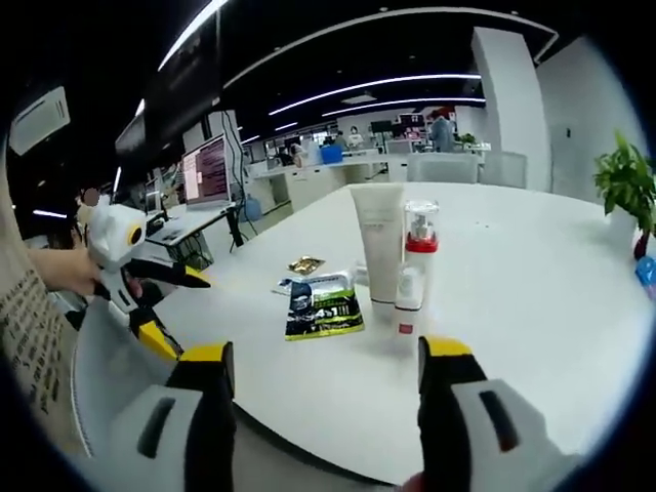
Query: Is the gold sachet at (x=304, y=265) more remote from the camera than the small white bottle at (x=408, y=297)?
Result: yes
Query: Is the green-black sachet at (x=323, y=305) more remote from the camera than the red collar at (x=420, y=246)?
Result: yes
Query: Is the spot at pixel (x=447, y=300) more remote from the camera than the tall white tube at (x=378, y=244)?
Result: yes
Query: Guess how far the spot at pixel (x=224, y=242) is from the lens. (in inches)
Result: roughly 83.4 in
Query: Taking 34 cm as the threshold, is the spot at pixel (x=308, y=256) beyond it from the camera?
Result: yes
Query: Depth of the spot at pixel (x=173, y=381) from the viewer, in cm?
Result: roughly 5.6 cm
